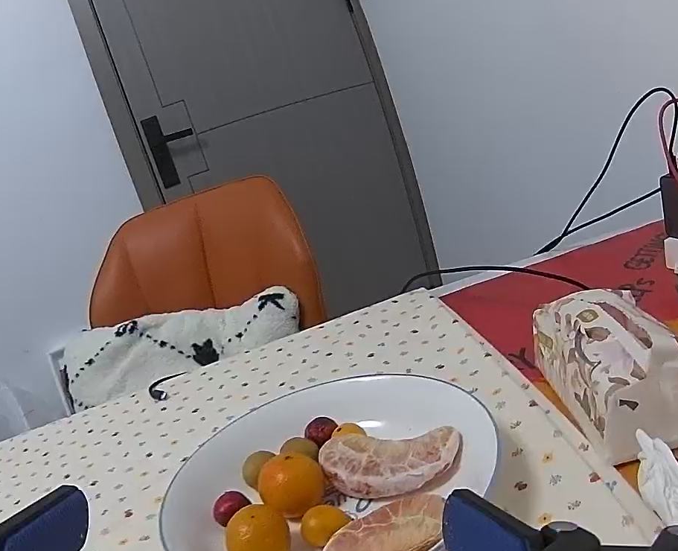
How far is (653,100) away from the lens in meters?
0.76

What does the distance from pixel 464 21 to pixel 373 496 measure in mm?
1198

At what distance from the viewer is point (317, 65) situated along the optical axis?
1.77 metres

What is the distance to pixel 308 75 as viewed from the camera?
5.821ft

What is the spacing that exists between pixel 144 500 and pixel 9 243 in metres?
1.60

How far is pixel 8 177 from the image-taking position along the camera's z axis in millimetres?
1594

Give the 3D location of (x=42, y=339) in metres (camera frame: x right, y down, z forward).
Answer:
(-1.018, 0.201, 1.721)

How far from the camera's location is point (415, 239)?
1983 millimetres

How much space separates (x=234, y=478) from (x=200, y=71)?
1.59m

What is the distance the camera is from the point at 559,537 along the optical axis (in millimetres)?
83

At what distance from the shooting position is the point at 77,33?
1.56 metres

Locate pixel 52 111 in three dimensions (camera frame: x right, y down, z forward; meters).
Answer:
(-0.907, -0.570, 1.596)

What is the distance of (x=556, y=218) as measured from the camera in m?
1.18

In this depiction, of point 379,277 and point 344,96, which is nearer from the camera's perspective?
point 344,96

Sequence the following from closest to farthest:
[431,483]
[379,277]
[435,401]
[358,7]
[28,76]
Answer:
[431,483] → [435,401] → [28,76] → [358,7] → [379,277]

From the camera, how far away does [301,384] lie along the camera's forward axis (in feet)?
1.67

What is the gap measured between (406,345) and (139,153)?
1426mm

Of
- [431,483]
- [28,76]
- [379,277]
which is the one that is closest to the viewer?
[431,483]

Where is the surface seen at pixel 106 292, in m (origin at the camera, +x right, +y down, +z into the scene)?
(-0.458, 0.026, 1.034)

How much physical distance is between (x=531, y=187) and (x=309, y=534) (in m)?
1.11

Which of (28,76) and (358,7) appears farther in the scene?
(358,7)

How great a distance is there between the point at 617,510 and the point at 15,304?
6.224 feet

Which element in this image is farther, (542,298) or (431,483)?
(542,298)
